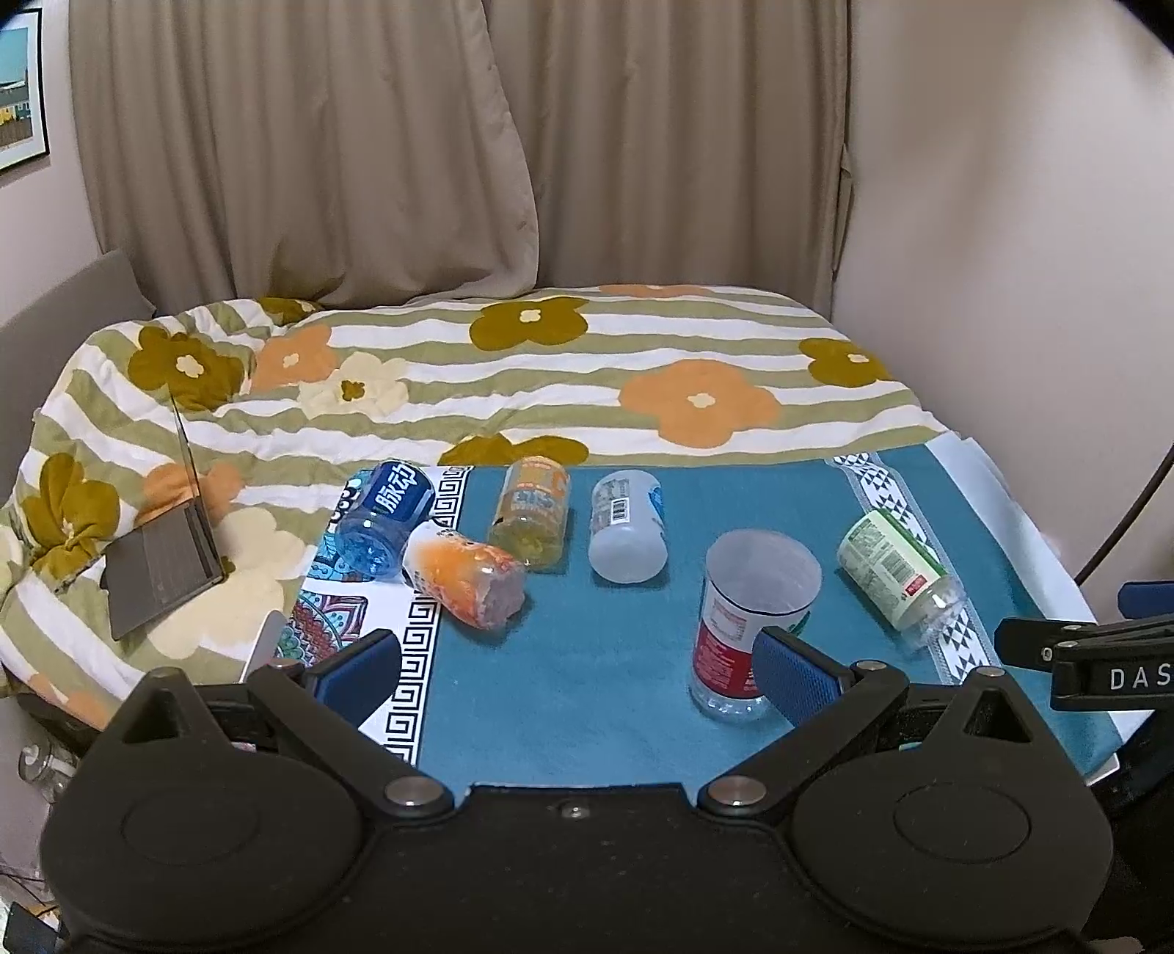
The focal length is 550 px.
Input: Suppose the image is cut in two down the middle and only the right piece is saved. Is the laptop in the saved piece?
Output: no
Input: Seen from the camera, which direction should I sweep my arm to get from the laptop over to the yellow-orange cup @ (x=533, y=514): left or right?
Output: right
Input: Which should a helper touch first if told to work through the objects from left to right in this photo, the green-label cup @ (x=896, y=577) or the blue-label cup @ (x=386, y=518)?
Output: the blue-label cup
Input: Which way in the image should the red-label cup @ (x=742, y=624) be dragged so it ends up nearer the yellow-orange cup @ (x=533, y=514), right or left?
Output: left
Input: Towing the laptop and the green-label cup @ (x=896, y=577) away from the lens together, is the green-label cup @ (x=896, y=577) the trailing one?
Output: yes
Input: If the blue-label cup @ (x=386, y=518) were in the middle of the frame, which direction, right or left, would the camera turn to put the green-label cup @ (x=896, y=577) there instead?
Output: right
